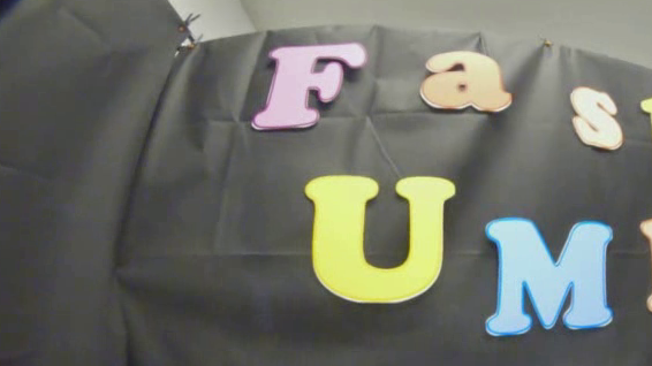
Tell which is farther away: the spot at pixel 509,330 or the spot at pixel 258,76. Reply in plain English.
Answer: The spot at pixel 258,76, I'd say.
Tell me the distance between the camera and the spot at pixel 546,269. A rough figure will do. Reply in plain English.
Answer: The depth is 736 millimetres.
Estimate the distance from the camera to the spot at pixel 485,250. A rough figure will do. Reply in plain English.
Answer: Maybe 790 millimetres.
